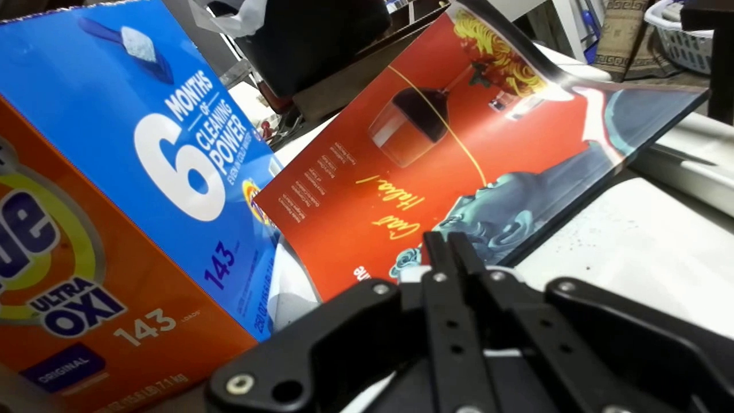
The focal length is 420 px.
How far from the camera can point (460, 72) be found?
1.263ft

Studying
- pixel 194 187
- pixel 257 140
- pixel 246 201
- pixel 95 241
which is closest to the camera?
pixel 95 241

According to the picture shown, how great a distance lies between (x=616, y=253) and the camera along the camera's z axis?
8.82 inches

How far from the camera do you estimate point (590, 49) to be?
7.679 feet

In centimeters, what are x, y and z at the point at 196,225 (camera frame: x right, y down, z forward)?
(-12.3, 1.1, 29.9)

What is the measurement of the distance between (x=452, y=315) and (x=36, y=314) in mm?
290

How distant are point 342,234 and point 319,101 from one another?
42.2 centimetres

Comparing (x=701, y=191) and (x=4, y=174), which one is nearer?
(x=4, y=174)

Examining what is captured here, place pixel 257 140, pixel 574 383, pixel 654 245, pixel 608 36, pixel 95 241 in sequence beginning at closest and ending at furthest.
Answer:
pixel 574 383 → pixel 654 245 → pixel 95 241 → pixel 257 140 → pixel 608 36

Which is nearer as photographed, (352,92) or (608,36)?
(352,92)

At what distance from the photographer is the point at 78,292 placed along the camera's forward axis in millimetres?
264

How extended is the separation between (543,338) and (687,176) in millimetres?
248

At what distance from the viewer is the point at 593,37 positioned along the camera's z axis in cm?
231.7

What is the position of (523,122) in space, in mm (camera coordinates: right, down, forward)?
(129, -74, 354)

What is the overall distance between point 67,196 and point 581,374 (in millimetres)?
259

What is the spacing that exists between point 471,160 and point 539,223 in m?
0.11

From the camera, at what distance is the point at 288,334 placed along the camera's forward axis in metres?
0.10

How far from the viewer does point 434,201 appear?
339 millimetres

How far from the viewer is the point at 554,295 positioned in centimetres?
12.0

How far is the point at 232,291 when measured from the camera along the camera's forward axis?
30.5 centimetres

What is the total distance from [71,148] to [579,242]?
0.29 meters

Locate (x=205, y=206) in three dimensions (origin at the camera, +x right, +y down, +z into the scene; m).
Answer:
(-0.126, -0.002, 0.321)
